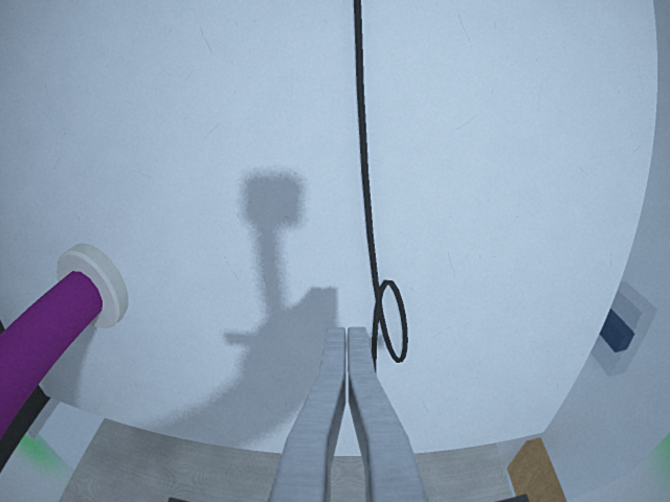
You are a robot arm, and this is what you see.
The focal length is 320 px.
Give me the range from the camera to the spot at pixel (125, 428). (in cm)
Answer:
55.9
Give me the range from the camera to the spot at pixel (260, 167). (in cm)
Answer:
21.4
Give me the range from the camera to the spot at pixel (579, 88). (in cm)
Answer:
17.0
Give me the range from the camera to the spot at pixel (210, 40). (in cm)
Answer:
17.5
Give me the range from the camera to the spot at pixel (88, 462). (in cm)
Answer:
45.0
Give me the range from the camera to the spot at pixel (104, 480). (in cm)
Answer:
42.3
